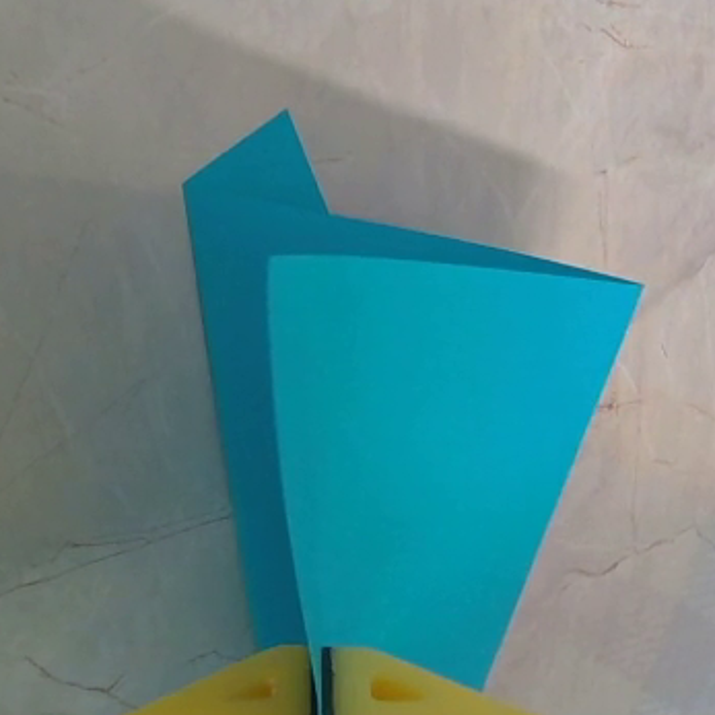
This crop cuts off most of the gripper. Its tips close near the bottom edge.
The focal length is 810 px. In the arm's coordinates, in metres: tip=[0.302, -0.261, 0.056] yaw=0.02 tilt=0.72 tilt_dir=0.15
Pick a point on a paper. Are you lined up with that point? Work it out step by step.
Paper: at (421, 446)
Where the gripper would land if lowered vertically: (152, 556)
Offset right in the picture ≈ 0.052 m
Offset up in the picture ≈ 0.004 m
Picture right, in the arm's axes = (cos(yaw), sin(yaw)) = (cos(0.02), sin(0.02)) = (1.000, 0.020)
Picture up, in the arm's axes = (-sin(yaw), cos(yaw)) = (-0.020, 1.000)
Move = offset right × picture right + offset up × picture up = 0.052 × (1.000, 0.020) + 0.004 × (-0.020, 1.000) = (0.052, 0.005) m
New position = tip + move = (0.302, -0.261) + (0.052, 0.005) = (0.354, -0.256) m
Length of the move = √(0.052² + 0.005²) = 0.052 m
Lined up (within 0.02 m)? 0.052 ≥ 0.02, so no
